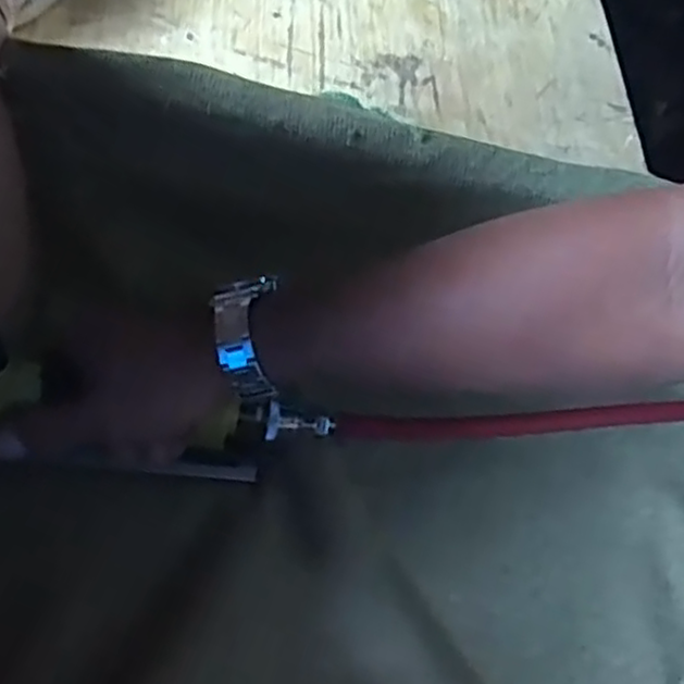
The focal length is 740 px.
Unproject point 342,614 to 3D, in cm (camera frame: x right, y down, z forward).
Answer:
(0.0, 16.5, 48.0)

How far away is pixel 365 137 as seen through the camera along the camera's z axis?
0.448 meters

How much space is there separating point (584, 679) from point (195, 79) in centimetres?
43.2

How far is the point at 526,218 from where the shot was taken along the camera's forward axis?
0.357m

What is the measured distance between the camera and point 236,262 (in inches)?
20.77

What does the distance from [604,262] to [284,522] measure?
27.1cm

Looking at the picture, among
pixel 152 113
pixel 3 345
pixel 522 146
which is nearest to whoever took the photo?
pixel 3 345

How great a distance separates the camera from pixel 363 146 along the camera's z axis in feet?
1.475

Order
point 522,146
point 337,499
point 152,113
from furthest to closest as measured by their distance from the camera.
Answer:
point 522,146, point 337,499, point 152,113

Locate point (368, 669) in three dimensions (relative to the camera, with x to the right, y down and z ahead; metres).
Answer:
(0.016, 0.190, 0.463)

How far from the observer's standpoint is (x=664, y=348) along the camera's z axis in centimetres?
32.8

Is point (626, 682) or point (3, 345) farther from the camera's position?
point (626, 682)

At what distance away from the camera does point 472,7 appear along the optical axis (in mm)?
708

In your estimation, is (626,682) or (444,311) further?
(626,682)

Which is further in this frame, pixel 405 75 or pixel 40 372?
pixel 405 75

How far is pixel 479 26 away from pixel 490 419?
1.445 ft

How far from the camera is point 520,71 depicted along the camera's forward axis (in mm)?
679

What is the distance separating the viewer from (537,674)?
472mm

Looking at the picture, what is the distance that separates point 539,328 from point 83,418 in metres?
0.240

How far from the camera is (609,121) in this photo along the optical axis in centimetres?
65.6

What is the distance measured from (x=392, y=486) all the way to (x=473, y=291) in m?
0.197

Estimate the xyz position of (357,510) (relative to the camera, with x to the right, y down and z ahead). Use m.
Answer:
(0.010, 0.107, 0.498)

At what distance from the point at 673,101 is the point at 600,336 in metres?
1.640
